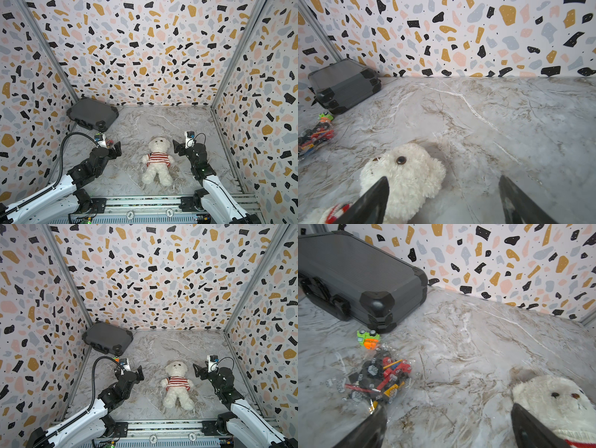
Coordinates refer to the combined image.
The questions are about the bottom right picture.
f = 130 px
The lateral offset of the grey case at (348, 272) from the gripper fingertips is 229 mm to the left.
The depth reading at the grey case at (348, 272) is 295 mm.
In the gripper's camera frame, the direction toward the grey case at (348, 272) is up.
